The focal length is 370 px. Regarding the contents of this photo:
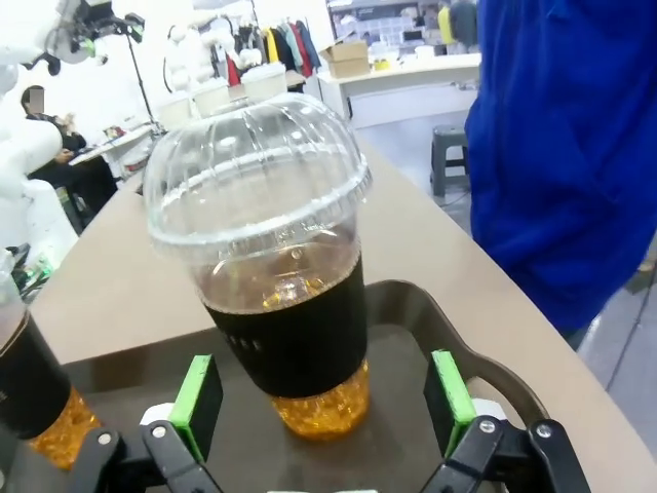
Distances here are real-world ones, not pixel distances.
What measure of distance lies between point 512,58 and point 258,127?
0.378 meters

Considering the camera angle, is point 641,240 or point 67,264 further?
point 67,264

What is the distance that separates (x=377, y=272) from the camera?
339 millimetres

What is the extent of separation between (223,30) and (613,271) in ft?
8.752

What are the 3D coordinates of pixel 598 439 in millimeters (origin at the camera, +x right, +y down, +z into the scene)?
(156, 106, 157)

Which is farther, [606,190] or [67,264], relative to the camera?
[67,264]

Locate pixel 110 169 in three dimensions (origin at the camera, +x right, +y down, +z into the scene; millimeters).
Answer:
(-1717, -679, 2512)

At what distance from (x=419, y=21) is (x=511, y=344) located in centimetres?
631.9

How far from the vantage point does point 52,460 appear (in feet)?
0.608

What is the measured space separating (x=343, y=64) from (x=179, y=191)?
183.1 cm

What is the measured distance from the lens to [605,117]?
30.1cm

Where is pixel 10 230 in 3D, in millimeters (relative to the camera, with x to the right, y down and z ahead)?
(-811, -67, 694)

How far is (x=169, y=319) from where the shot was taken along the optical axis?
33.9cm

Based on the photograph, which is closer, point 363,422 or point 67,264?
point 363,422

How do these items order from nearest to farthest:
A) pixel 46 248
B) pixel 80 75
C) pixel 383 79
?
pixel 46 248, pixel 383 79, pixel 80 75

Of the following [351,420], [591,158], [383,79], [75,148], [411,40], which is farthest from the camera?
[411,40]

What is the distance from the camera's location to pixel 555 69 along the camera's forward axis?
0.306 metres

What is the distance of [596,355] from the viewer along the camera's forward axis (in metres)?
1.117

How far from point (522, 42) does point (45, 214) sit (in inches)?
40.16

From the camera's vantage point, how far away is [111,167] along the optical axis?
7.472ft

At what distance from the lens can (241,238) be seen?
115 mm

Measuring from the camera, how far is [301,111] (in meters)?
0.127

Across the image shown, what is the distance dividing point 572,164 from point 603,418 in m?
0.277
